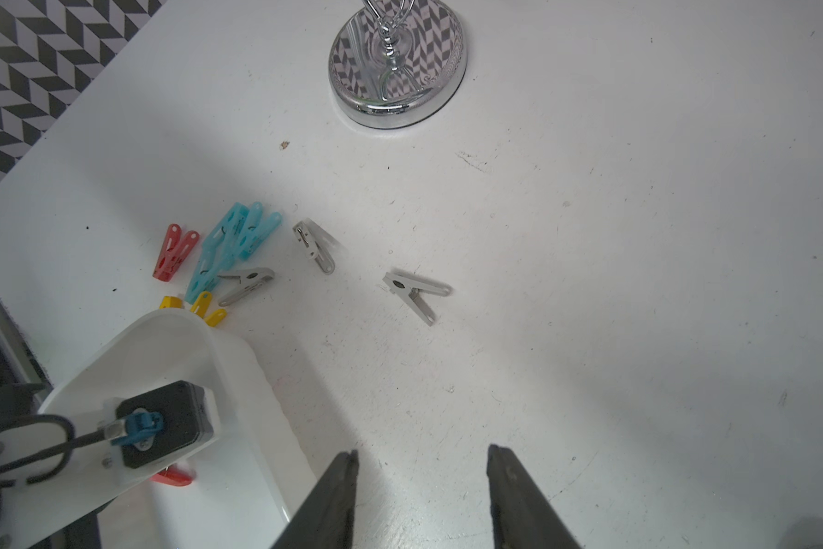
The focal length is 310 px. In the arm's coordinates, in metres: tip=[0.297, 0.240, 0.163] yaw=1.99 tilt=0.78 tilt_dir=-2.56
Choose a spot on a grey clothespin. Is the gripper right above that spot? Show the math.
Grey clothespin: at (406, 286)
Going straight down, the gripper lands at: (433, 414)
Offset right in the image ~ -0.019 m
Offset up in the image ~ 0.094 m
Image right, in the arm's axes = (cos(yaw), sin(yaw)) = (cos(1.99), sin(1.99)) = (-0.407, 0.913)
Image up, in the arm's axes = (-sin(yaw), cos(yaw)) = (-0.913, -0.407)
Move = offset right * image right + offset up * image up = -0.019 * (-0.407, 0.913) + 0.094 * (-0.913, -0.407) = (-0.078, -0.056) m
New position = tip + move = (0.297, 0.240) + (-0.078, -0.056) = (0.219, 0.184) m
Distance to move = sqrt((-0.078)**2 + (-0.056)**2) = 0.096 m
Lined up (within 0.02 m)? 0.096 >= 0.02, so no
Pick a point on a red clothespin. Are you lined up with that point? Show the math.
Red clothespin: at (175, 250)
Going straight down, the gripper lands at: (433, 414)
Offset right in the image ~ -0.251 m
Offset up in the image ~ 0.138 m
Image right, in the arm's axes = (cos(yaw), sin(yaw)) = (cos(1.99), sin(1.99)) = (-0.407, 0.913)
Image up, in the arm's axes = (-sin(yaw), cos(yaw)) = (-0.913, -0.407)
Move = offset right * image right + offset up * image up = -0.251 * (-0.407, 0.913) + 0.138 * (-0.913, -0.407) = (-0.024, -0.285) m
New position = tip + move = (0.297, 0.240) + (-0.024, -0.285) = (0.273, -0.045) m
Distance to move = sqrt((-0.024)**2 + (-0.285)**2) = 0.286 m
Lined up (within 0.02 m)? 0.286 >= 0.02, so no
